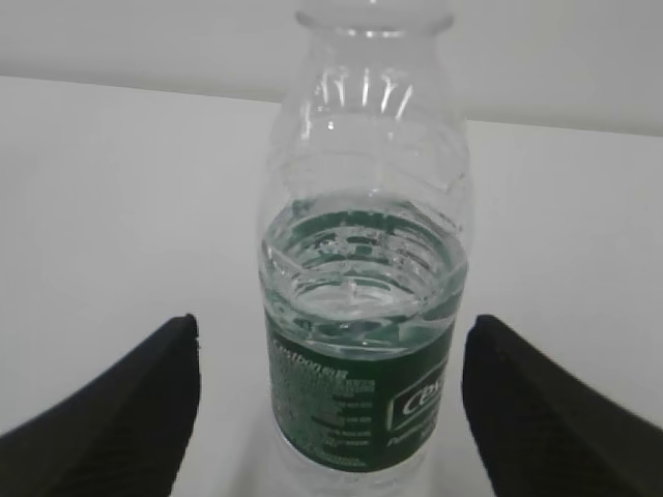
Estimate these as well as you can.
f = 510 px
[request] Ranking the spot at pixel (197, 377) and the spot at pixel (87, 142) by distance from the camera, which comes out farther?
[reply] The spot at pixel (87, 142)
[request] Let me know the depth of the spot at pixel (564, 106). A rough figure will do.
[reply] Approx. 43 cm
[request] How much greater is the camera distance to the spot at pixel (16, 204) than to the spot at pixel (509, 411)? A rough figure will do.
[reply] Approx. 23 cm
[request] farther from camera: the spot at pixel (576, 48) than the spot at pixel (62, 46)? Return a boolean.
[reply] False
